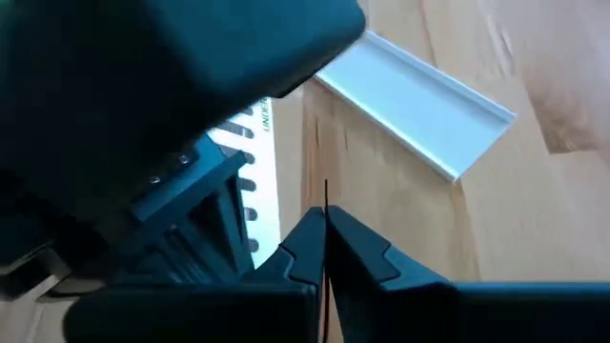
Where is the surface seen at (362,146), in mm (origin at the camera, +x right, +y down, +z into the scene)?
(38, -15, 201)

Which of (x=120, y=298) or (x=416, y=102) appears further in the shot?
(x=416, y=102)

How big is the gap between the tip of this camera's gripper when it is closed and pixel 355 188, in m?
0.084

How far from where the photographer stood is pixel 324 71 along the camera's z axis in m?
0.234

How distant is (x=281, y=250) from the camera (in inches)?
2.80

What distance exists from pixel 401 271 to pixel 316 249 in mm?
20

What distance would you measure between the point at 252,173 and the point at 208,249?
11.6 cm

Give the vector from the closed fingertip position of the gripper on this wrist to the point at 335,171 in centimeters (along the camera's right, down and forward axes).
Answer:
(0.9, -1.7, 9.0)

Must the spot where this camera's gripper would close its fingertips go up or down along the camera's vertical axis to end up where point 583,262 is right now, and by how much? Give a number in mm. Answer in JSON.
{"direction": "down", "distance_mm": 25}

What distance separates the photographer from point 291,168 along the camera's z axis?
8.23 inches

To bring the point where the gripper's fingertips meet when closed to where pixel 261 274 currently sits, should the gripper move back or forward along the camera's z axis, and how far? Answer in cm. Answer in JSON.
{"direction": "back", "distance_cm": 4.9}

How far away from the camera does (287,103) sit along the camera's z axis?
233 mm

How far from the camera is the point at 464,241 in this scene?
0.161m

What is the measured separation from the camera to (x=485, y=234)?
159 millimetres

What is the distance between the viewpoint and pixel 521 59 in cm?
19.3

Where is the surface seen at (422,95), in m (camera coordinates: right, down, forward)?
(0.078, -0.049, 0.203)

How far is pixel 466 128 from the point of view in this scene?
0.186m

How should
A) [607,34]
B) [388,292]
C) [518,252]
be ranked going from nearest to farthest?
[388,292], [518,252], [607,34]

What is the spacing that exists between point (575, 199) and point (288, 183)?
157mm

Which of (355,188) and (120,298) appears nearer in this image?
(120,298)

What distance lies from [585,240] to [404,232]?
0.083 metres

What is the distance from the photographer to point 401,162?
0.189 m

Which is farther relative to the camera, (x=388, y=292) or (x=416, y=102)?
(x=416, y=102)

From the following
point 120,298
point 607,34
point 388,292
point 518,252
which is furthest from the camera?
point 607,34

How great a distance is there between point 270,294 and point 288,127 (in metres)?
0.195

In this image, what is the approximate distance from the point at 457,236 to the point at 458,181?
0.032 m

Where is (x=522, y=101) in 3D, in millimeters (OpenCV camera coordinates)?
(131, -41, 182)
